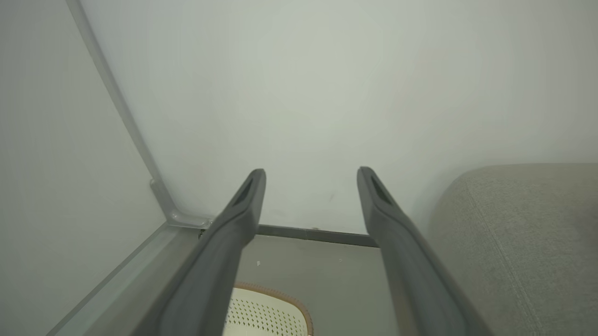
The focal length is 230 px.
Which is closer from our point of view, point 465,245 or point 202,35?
point 465,245

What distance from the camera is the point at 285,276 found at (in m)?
0.673

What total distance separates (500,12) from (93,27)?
2.830ft

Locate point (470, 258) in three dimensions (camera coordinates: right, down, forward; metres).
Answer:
(0.235, 0.104, 0.304)

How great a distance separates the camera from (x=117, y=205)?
65.7 cm

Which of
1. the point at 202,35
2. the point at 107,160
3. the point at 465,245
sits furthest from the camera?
the point at 107,160

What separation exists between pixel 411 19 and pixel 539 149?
0.342 m

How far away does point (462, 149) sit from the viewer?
456 millimetres

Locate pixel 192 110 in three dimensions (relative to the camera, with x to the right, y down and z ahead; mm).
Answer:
(-278, -188, 596)

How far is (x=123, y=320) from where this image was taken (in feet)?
2.042

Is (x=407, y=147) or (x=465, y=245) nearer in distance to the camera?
(x=465, y=245)

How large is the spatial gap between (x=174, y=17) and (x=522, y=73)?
26.46 inches

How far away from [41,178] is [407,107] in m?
0.823

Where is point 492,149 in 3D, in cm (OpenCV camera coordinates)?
(38.1, -6.5, 43.9)

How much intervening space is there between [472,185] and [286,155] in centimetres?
39.0

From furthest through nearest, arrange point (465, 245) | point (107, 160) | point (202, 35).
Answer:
point (107, 160) > point (202, 35) > point (465, 245)

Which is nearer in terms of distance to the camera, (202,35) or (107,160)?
(202,35)

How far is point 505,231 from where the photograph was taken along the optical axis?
277 millimetres

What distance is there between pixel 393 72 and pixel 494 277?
36.0 cm

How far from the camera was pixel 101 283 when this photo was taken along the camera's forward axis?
61.4cm

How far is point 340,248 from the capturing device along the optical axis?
2.371 feet

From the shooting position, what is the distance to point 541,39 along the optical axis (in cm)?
33.3

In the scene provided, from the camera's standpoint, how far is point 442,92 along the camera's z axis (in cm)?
41.5
